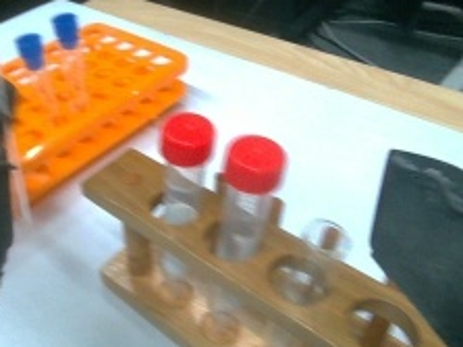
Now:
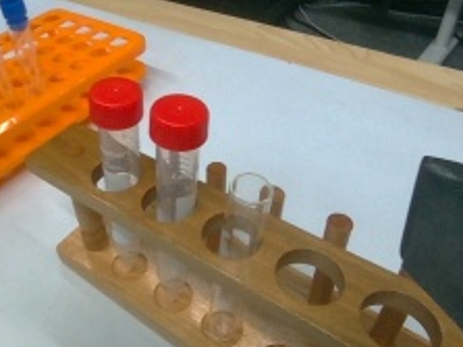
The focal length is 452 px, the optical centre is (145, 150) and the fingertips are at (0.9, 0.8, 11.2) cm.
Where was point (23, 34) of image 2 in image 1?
[73, 52]
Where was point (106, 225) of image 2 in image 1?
[155, 252]
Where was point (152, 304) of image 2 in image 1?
[198, 335]
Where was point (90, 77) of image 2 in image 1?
[133, 96]
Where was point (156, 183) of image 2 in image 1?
[221, 220]
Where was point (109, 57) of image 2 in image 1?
[151, 75]
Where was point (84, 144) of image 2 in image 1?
[140, 172]
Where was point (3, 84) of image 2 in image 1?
[47, 98]
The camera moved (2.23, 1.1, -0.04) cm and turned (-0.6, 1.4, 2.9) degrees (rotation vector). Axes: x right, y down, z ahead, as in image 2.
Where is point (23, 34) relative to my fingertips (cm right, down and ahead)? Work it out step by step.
Match in image 1: (73, 52)
Lens distortion: small
Without the rotation = (73, 52) rotated by (0.6, -1.4, -2.9) degrees = (56, 51)
Parallax in x = 56 − 23 = 33 px
Pixels from centre = 56 − 145 = -89 px
Depth = (focal length × move right − pixels from centre × move ahead) / parallax = (452 × 2.23 − (-89) × (-0.04)) / 33 = (1007.96 − 3.56) / 33 = 1004.4 / 33 = 30.4 cm
Right of the camera = (x − centre x) × depth / focal length = (23 − 145) × 30.4 / 452 = -8.2 cm
Down from the camera = (y − centre y) × depth / focal length = (34 − 150) × 30.4 / 452 = -7.8 cm
Offset = (right, down, depth) − fingertips = (-8.2, -7.8, 30.4) − (0.9, 0.8, 11.2) = (-9.1, -8.6, 19.2) cm
Between the fingers? no
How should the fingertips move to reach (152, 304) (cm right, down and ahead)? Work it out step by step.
Match in image 1: (198, 335)
Lens distortion: small
Without the rotation = (198, 335) rotated by (0.6, -1.4, -2.9) degrees = (196, 326)
Parallax in x = 196 − 152 = 44 px
Pixels from centre = 196 − 145 = 51 px
Depth = (focal length × move right − pixels from centre × move ahead) / parallax = (452 × 2.23 − 51 × (-0.04)) / 44 = (1007.96 − (-2.04)) / 44 = 1010 / 44 = 23.0 cm
Right of the camera = (x − centre x) × depth / focal length = (152 − 145) × 23.0 / 452 = 0.4 cm
Down from the camera = (y − centre y) × depth / focal length = (304 − 150) × 23.0 / 452 = 7.8 cm
Offset = (right, down, depth) − fingertips = (0.4, 7.8, 23.0) − (0.9, 0.8, 11.2) = (-0.5, 7.0, 11.8) cm
Between the fingers? no
